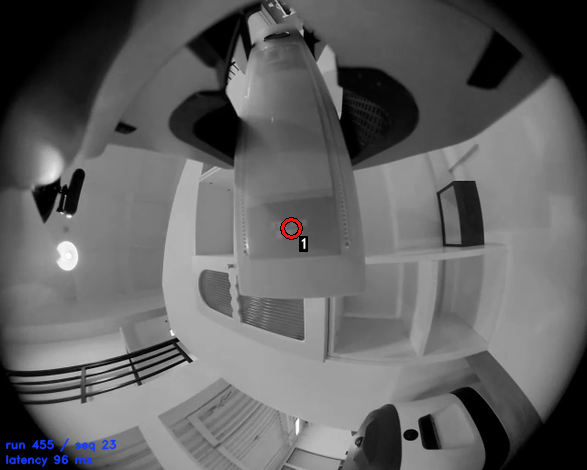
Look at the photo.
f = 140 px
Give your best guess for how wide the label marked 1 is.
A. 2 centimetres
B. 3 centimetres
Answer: B.
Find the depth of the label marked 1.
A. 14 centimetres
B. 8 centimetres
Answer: B.
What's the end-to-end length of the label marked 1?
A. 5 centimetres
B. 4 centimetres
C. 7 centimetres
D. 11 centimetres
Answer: A.
